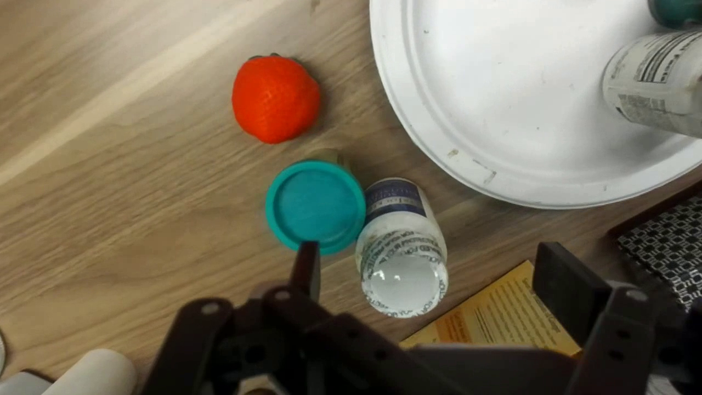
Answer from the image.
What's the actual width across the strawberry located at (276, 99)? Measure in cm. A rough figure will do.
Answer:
5 cm
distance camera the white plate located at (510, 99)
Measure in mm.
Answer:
230 mm
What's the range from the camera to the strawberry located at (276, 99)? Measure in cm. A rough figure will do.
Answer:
19 cm
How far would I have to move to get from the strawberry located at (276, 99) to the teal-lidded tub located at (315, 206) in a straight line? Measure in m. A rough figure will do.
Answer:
0.06 m
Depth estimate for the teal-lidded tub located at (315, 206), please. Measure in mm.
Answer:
206 mm
